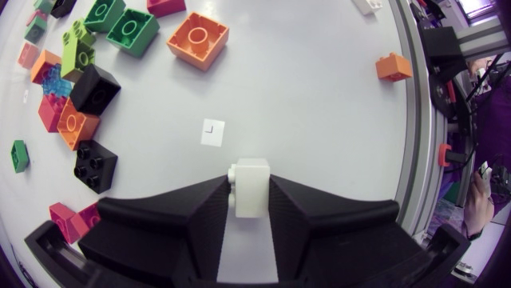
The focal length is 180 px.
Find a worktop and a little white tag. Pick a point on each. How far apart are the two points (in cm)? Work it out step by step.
Worktop: at (319, 120), depth ≈ 14.1 cm
Little white tag: at (211, 132), depth ≈ 12.8 cm
Difference in the image plane ≈ 8.5 cm
Depth difference = 14.1 - 12.8 = 1.3 cm
Distance = sqrt(difference in the image plane^2 + depth difference^2) = sqrt(8.5^2 + 1.3^2) = 8.6 cm
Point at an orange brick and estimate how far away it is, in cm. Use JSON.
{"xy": [198, 40], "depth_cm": 11.6}
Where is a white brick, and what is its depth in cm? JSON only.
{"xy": [253, 182], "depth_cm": 9.2}
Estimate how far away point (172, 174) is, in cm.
12.3
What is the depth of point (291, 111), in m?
0.14
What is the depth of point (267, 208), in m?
0.09
